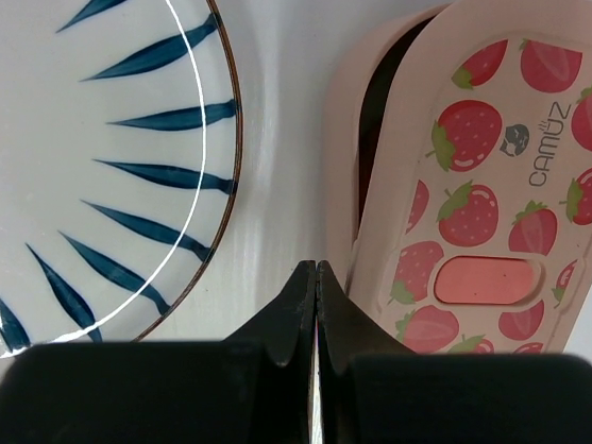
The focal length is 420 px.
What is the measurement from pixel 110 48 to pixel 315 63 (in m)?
0.072

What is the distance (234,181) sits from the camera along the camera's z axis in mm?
160

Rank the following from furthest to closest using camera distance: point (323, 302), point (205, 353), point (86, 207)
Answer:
point (86, 207) > point (323, 302) > point (205, 353)

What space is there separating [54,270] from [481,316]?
16.1cm

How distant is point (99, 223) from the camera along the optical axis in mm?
156

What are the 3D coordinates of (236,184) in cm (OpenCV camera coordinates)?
(-2.3, -1.5, 16.1)

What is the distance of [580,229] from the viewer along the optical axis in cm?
14.6

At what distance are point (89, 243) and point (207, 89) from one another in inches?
2.86

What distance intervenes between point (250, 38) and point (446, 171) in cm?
8.5

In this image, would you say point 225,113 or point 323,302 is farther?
point 225,113

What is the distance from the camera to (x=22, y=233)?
0.152 meters

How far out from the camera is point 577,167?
13.7 centimetres

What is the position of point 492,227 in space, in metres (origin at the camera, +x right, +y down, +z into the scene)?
(0.067, 0.002, 0.139)

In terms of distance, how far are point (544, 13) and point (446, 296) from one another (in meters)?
0.094

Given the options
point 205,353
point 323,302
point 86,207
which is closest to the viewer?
point 205,353

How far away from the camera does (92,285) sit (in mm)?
163

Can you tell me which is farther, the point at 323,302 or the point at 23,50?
the point at 23,50

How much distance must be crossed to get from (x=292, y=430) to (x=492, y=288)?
113 mm

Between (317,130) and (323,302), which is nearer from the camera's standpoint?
(323,302)

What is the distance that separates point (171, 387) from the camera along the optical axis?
3.3 cm

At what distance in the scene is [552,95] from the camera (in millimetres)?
126

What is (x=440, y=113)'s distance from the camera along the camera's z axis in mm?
122

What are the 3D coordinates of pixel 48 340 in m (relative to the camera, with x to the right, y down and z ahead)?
(-0.098, 0.047, 0.167)
